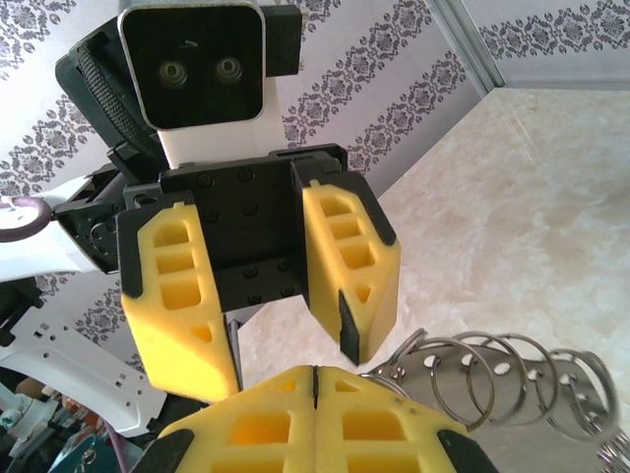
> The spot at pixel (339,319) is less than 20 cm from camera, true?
yep
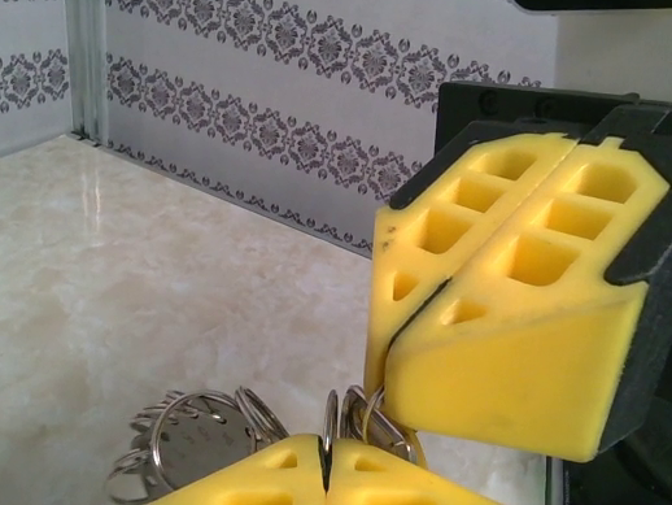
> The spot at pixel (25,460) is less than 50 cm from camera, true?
yep
